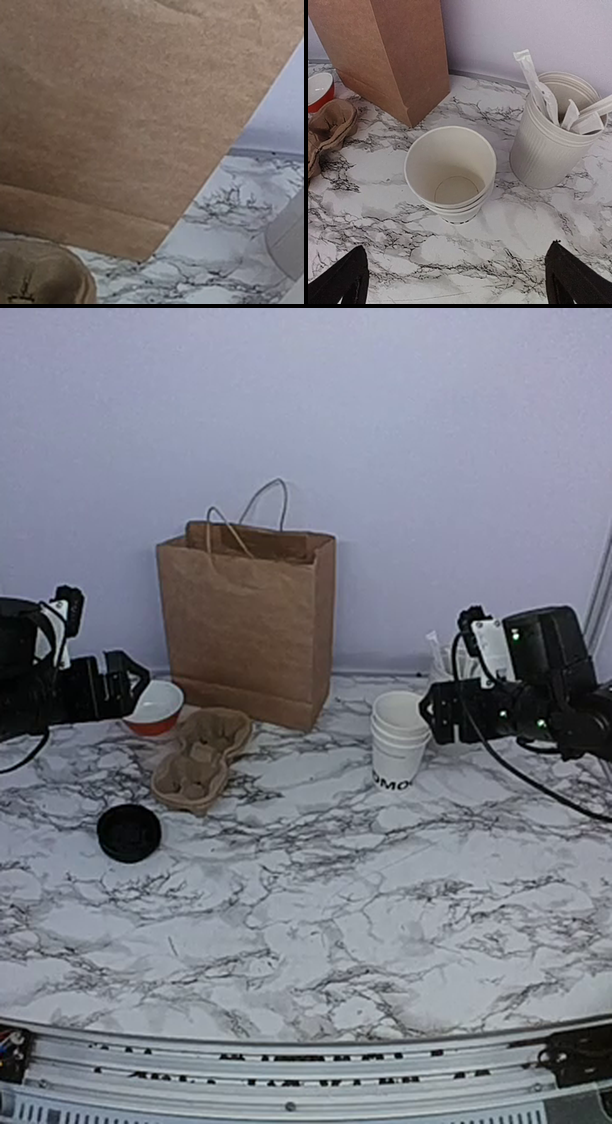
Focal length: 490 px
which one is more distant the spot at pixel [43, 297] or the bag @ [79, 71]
the spot at pixel [43, 297]
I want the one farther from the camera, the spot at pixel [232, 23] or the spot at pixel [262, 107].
the spot at pixel [262, 107]
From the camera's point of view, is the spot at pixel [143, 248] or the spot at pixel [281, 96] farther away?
the spot at pixel [281, 96]
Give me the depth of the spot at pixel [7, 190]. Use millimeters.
402 mm
